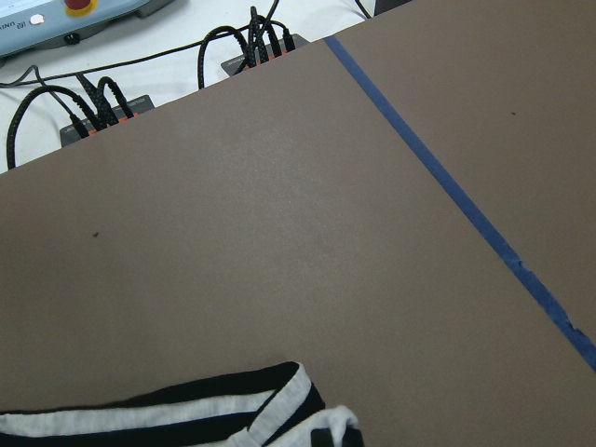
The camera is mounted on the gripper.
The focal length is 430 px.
- what is distance between the surface at (53, 24) and the surface at (365, 271)
(A) 0.455 m
(B) 1.632 m
(C) 0.697 m
(D) 1.066 m
- (A) 0.455 m
- If I'm looking through this camera, how far away is the surface at (365, 271)?
(A) 0.256 m
(B) 0.179 m
- (A) 0.256 m
- Give the depth of the surface at (230, 254) relative to the camera.
(A) 1.222 m
(B) 0.568 m
(C) 0.264 m
- (C) 0.264 m
- Please compare the surface at (88, 165) and the surface at (53, 24) and say which is nearer to the camera.
(A) the surface at (88, 165)
(B) the surface at (53, 24)
- (A) the surface at (88, 165)
- Am I right that the surface at (437, 148) is closer to the camera than the surface at (272, 287), or not?
(A) No
(B) Yes
- (A) No
